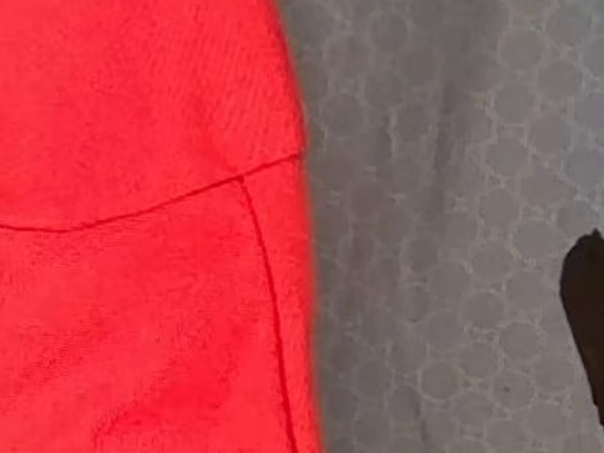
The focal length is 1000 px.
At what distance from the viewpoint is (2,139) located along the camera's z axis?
6.73 inches

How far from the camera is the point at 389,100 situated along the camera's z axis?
16.8 cm

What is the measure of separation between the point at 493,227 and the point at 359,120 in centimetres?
3.0

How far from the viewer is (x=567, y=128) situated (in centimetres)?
17.2

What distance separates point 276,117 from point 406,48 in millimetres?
24

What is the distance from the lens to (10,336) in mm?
177

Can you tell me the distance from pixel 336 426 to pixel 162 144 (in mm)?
59

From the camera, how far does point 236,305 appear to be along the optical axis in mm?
172

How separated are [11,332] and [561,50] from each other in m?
0.105

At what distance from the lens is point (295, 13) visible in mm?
164

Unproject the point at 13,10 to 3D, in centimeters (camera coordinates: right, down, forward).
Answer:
(-5.0, -3.7, 16.8)

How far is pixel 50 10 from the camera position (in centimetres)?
16.7

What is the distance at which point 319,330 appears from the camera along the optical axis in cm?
17.5

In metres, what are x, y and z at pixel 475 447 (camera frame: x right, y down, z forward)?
(0.030, 0.039, 0.182)

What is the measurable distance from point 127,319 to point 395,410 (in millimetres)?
50

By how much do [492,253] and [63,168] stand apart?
7.5 centimetres

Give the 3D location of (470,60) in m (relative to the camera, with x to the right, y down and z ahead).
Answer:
(0.026, -0.027, 0.171)

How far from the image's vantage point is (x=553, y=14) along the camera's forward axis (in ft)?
0.557
